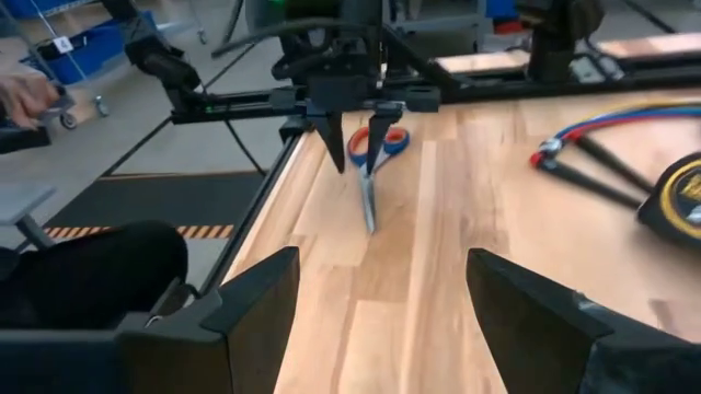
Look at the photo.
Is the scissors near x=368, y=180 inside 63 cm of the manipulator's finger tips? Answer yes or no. yes
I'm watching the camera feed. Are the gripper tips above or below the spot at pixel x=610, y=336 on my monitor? above
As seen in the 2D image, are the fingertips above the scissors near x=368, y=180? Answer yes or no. no
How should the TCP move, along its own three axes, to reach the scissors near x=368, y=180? right 0.7 cm, down 7.2 cm, forward 30.7 cm
